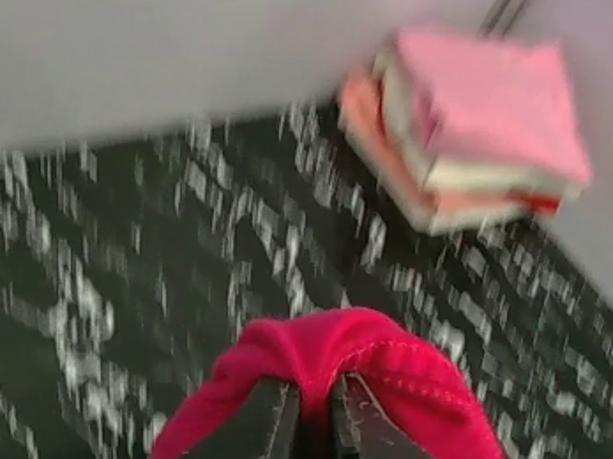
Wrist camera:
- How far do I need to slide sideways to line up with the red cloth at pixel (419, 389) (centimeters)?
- 1.9 cm to the right.
